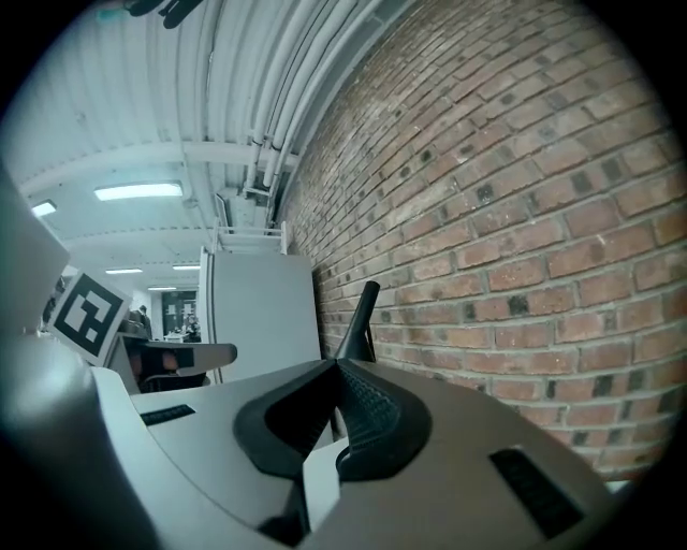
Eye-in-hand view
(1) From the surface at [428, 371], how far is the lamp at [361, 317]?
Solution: My estimate is 9.4 inches.
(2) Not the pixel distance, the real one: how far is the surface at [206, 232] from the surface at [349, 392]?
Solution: Around 137.0 inches, point to point.
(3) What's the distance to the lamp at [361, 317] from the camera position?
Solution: About 15.9 inches from the camera.
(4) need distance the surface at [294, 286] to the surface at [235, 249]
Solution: Straight line: 40.5 inches.
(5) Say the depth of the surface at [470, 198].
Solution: Somewhere near 11.0 inches.
